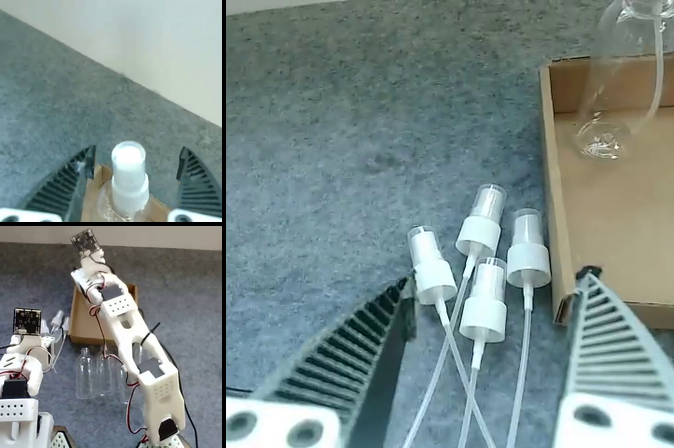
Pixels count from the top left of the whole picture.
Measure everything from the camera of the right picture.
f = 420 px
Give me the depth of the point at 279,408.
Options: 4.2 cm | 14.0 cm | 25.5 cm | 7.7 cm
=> 7.7 cm
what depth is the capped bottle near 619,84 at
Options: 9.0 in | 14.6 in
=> 9.0 in
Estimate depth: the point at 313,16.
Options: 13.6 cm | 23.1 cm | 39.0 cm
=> 39.0 cm
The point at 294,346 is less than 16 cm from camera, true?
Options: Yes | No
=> No
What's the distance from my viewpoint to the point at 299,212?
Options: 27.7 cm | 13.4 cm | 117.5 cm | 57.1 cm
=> 27.7 cm
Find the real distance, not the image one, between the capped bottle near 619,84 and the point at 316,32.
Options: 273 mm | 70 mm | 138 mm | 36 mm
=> 273 mm
